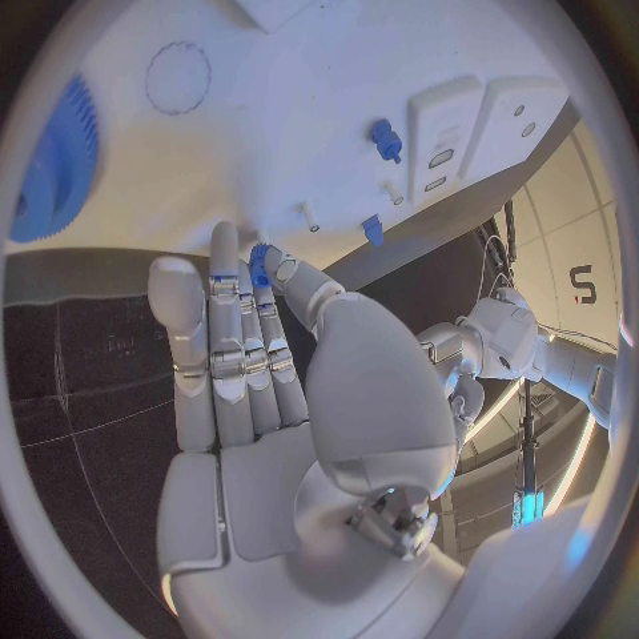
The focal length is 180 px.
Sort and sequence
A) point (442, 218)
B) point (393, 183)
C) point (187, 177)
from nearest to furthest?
point (187, 177) → point (393, 183) → point (442, 218)

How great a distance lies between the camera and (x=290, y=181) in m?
0.101

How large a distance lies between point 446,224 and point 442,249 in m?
0.305

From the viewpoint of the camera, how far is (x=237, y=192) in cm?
9.0

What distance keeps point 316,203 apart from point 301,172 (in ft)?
0.115

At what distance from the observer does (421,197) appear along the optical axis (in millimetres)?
158

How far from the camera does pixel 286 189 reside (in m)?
0.106

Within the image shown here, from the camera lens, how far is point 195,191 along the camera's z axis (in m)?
0.073

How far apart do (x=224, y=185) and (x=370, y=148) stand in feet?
0.304

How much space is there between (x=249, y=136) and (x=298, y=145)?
2.7 cm

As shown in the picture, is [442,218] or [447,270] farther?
[447,270]

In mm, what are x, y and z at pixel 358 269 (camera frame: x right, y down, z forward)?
(101, -89, 391)

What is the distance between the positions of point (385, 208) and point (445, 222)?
24.2cm

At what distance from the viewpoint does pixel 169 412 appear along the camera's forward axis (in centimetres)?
46.4

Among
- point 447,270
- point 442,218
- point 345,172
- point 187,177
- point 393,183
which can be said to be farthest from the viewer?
point 447,270

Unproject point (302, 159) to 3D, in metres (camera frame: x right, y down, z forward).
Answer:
(-0.006, -0.074, 0.088)

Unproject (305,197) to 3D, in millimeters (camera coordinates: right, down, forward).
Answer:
(-6, -71, 121)

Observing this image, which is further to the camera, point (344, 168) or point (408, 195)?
point (408, 195)

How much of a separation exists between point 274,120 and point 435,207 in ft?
0.845

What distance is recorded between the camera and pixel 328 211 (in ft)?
0.482

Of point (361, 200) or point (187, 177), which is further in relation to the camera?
point (361, 200)

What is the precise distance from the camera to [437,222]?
0.284 metres

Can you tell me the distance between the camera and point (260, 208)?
0.365 feet
